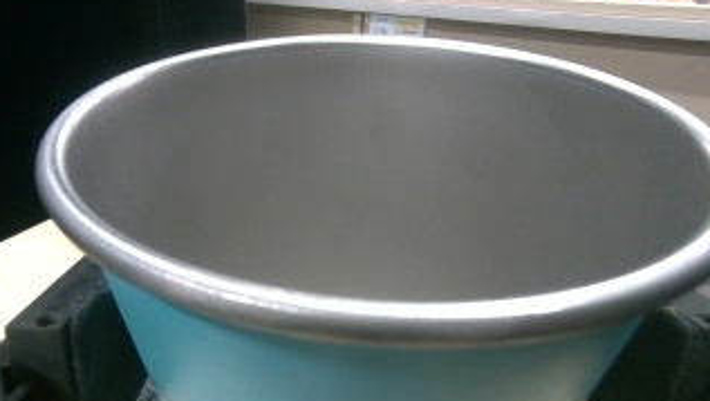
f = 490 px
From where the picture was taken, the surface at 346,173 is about 14 centimeters away.
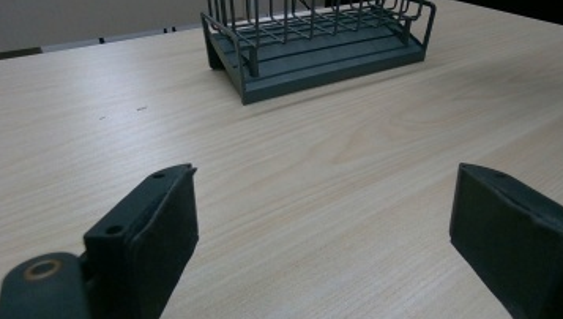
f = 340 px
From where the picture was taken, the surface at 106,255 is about 7 centimeters away.
